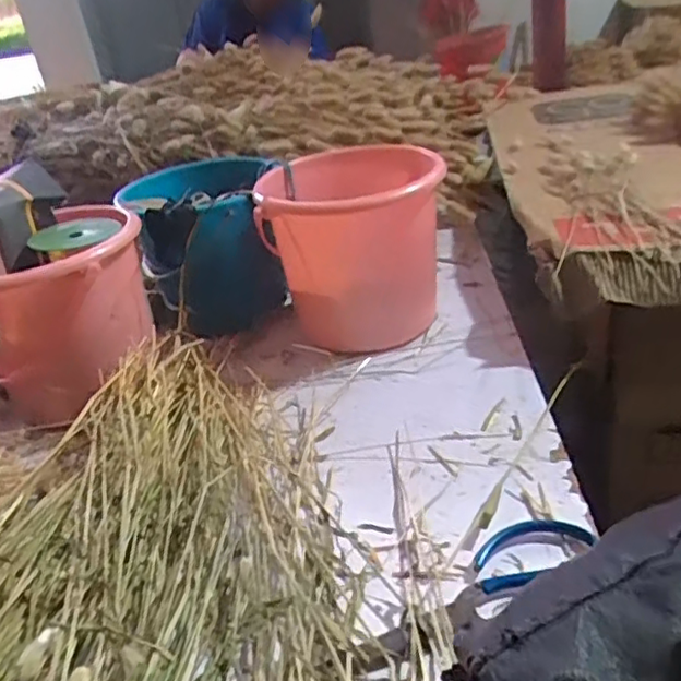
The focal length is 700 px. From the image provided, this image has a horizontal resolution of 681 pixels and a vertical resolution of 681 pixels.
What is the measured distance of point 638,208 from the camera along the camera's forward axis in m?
0.781

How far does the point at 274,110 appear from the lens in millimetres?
1060

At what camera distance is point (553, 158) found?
0.979 meters

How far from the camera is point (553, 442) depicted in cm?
63.4

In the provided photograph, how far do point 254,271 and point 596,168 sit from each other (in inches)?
17.79

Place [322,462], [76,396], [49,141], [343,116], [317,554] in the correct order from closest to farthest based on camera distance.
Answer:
[317,554]
[322,462]
[76,396]
[343,116]
[49,141]

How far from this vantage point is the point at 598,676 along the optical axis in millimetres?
274

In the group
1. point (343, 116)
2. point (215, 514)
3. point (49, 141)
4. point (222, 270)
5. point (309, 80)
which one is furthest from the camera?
point (309, 80)

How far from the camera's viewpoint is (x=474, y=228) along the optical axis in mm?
966

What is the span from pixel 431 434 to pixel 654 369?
0.307 meters

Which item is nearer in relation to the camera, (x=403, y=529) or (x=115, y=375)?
(x=403, y=529)

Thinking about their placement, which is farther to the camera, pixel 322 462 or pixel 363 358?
pixel 363 358

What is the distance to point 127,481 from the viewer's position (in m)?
0.563

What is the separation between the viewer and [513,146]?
42.33 inches

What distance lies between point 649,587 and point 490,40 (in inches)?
61.84

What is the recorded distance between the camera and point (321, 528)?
57.5cm

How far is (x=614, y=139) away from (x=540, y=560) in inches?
26.19

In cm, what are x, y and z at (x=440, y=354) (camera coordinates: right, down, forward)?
(11.5, 1.6, 80.4)

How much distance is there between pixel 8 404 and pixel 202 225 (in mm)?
317

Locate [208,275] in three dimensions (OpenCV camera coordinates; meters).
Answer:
(-0.163, -0.081, 0.865)

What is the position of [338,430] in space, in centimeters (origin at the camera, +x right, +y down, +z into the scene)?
(-0.2, 9.1, 70.4)

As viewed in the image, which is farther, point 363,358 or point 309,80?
point 309,80

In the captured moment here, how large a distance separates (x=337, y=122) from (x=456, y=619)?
772mm
